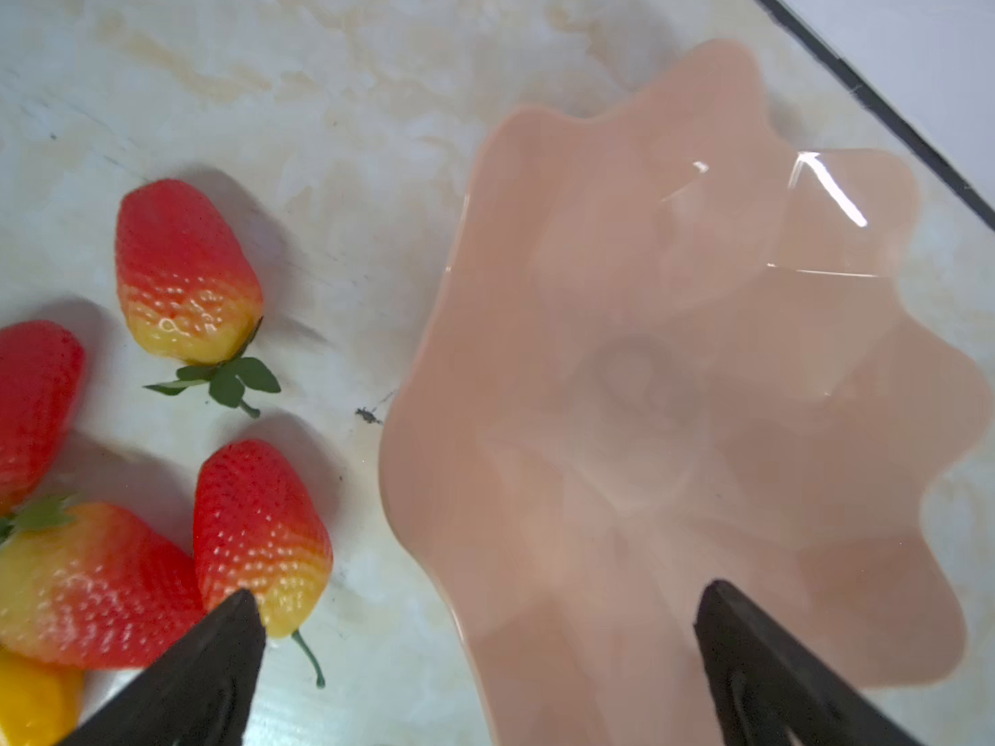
Is the fruit bowl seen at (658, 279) less than 33 centimeters from where the fingers end? (Y/N)
=> Y
